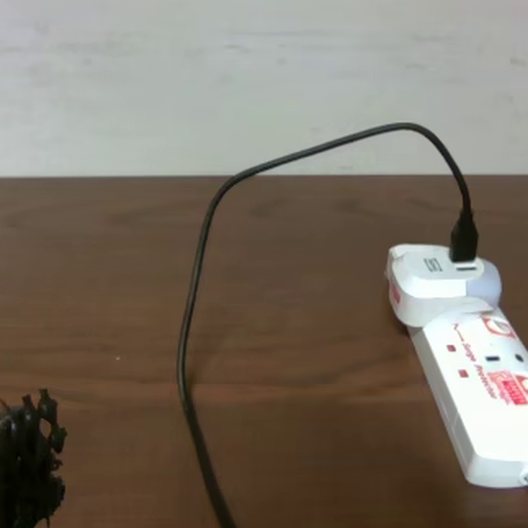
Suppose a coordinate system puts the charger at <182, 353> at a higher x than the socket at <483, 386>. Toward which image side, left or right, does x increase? Left.
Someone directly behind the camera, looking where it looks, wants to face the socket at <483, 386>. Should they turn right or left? Right.
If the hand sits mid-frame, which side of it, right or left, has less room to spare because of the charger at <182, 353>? Left.
